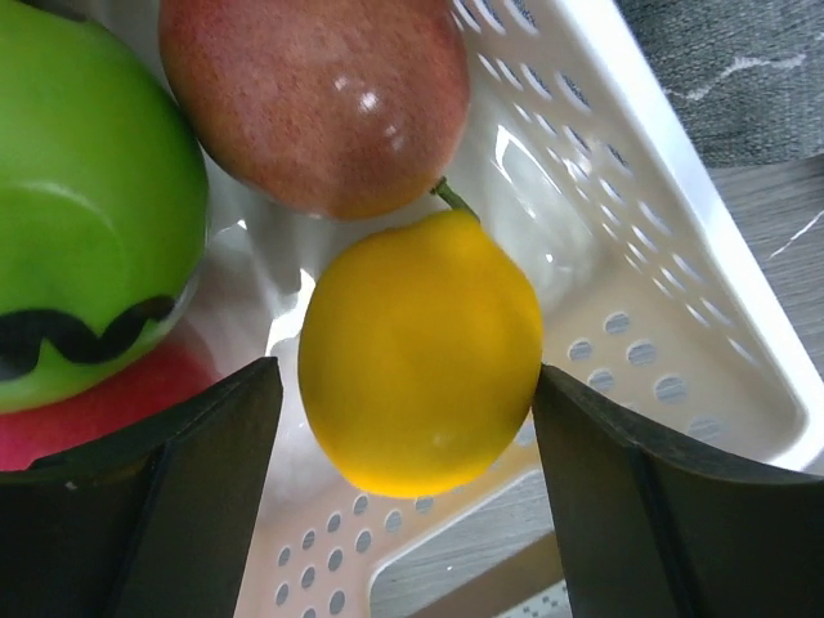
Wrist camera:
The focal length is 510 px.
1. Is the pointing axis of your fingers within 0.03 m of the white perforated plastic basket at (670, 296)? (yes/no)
no
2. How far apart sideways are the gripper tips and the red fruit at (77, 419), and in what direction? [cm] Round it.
I'd say 7 cm left.
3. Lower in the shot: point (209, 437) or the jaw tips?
In the shot, point (209, 437) appears lower than the jaw tips.
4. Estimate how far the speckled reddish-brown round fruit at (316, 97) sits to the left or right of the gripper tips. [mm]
That's 14 mm left.
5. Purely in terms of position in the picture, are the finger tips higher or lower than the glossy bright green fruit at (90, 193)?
The finger tips are lower in the picture.
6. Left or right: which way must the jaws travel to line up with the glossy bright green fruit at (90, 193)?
Confirmed: left.
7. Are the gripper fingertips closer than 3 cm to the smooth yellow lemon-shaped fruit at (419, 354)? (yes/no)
no
